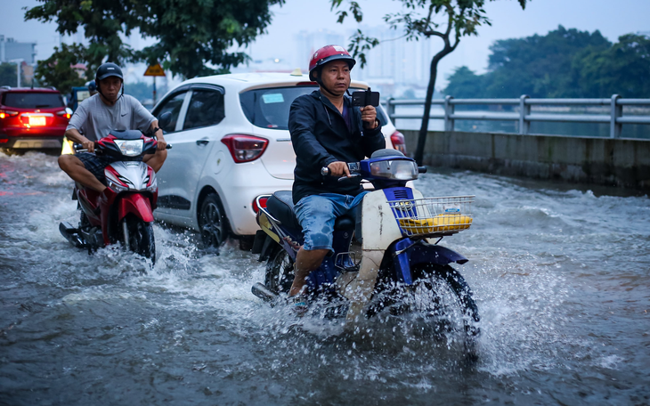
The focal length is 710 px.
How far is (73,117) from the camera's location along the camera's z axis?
604 cm

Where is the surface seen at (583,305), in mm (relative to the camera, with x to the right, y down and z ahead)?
(1768, 703, 4855)

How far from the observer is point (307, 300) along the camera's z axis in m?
4.16

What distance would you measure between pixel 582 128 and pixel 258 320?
11.7 meters

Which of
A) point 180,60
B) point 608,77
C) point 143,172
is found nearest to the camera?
point 143,172

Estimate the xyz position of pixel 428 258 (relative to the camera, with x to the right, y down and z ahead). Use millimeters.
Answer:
(528, 283, 3615)

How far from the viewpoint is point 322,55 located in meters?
4.05

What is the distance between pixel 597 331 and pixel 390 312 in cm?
138

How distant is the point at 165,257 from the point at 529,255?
3.26 m

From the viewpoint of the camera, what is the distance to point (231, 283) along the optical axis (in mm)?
5434

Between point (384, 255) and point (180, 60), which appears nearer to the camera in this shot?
point (384, 255)

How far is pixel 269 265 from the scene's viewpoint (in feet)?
15.9

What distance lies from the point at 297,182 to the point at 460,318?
1.25m

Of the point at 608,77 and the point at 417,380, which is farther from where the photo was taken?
the point at 608,77

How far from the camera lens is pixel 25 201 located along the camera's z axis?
9961 mm

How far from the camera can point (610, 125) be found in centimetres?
1138

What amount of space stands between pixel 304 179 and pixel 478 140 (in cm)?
1055

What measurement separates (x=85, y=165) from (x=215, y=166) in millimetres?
1102

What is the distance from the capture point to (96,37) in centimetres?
2495

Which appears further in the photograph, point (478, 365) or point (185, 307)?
point (185, 307)

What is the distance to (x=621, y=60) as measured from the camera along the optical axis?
63.6m

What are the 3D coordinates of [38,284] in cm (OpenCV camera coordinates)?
(-214, 61, 531)

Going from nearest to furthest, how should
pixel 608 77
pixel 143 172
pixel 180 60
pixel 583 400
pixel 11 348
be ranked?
pixel 583 400
pixel 11 348
pixel 143 172
pixel 180 60
pixel 608 77
